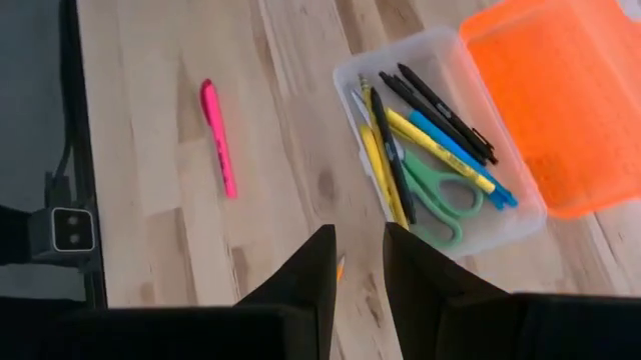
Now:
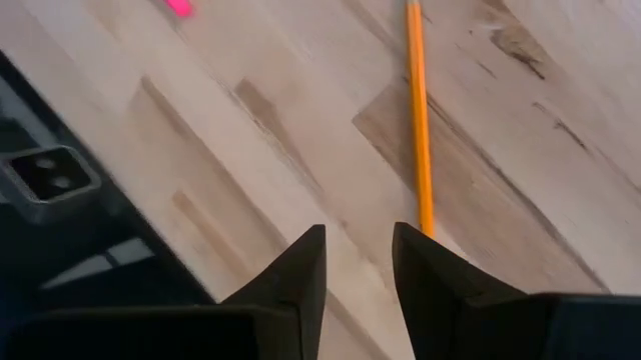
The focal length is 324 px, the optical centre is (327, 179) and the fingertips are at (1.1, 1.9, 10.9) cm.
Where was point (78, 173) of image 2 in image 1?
[87, 234]
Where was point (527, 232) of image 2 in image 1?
out of view
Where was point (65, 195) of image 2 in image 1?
[71, 250]
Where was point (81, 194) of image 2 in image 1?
[79, 252]
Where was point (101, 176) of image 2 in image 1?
[97, 242]
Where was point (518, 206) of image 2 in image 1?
out of view
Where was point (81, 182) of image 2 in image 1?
[84, 244]
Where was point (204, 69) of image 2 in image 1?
[221, 228]
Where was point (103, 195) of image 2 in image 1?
[91, 256]
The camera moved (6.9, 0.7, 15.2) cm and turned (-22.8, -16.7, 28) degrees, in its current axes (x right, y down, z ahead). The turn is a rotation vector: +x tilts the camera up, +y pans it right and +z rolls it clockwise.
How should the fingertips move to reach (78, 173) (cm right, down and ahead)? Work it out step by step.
Match in image 1: (87, 234)
Lens distortion: small
Without the rotation = (87, 234) rotated by (22.8, 16.7, -28) degrees = (229, 178)
Parallax in x = 229 − 78 = 151 px
Pixels from centre = 229 − 327 = -98 px
Depth = (focal length × move right − pixels from centre × move ahead) / parallax = (324 × 6.9 − (-98) × 15.2) / 151 = (2235.6 − (-1489.6)) / 151 = 3725.2 / 151 = 24.7 cm
Right of the camera ≈ -19.3 cm
Down from the camera ≈ -0.5 cm
Offset = (right, down, depth) − fingertips = (-19.3, -0.5, 24.7) − (1.1, 1.9, 10.9) = (-20.4, -2.4, 13.8) cm
Between the fingers? no
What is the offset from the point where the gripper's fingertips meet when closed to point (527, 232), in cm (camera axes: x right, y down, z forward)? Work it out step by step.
Match in image 1: out of view, so can't triangulate
Estimated depth ≈ 16.2 cm
Right of the camera = (x − centre x) × depth / focal length = (527 − 327) × 16.2 / 324 = 10.0 cm
Down from the camera = (y − centre y) × depth / focal length = (232 − 179) × 16.2 / 324 = 2.6 cm
Offset = (right, down, depth) − fingertips = (10.0, 2.6, 16.2) − (1.1, 1.9, 10.9) = (8.9, 0.7, 5.3) cm
Between the fingers? no
